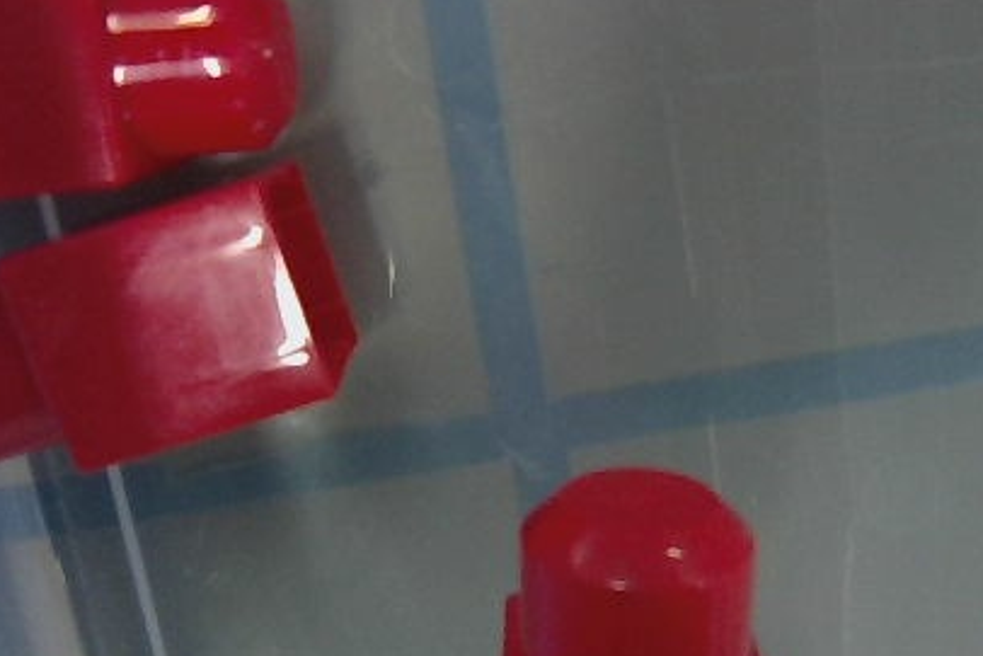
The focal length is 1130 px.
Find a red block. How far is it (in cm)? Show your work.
Location: (175, 325)
Endpoints: (93, 231), (165, 449)
Size in the image = √((165 - 93)² + (449 - 231)²) = 230 px
Physical size ≈ 3.5 cm
Depth = focal length · physical size / size in the image = 1130 · 3.5 / 230 = 17.2 cm
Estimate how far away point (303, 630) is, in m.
0.23
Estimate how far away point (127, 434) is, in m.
0.17
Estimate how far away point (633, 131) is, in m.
0.20
